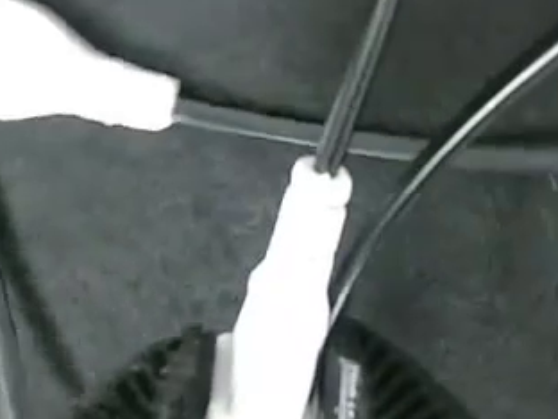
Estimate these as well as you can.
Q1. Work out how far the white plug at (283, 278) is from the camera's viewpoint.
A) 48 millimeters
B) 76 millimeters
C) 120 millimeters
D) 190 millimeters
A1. C) 120 millimeters

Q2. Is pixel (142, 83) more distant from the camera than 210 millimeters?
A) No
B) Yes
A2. A) No

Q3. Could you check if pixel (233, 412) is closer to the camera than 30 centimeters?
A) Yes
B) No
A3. A) Yes

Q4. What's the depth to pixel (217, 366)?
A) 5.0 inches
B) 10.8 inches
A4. A) 5.0 inches

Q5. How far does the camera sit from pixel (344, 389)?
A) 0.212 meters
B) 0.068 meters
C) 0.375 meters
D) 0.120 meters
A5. D) 0.120 meters

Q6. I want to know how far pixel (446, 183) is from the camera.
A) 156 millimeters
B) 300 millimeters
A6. A) 156 millimeters

